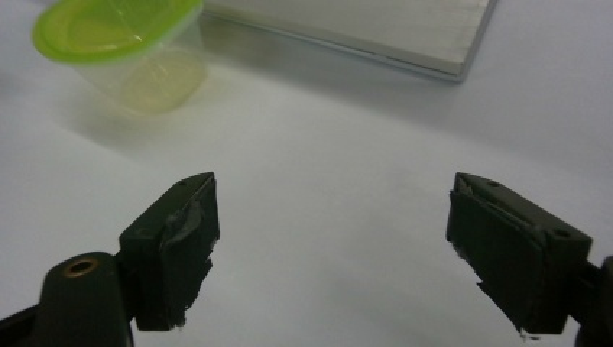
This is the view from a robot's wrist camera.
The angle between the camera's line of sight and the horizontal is 59 degrees.
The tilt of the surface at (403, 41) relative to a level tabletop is 0 degrees.
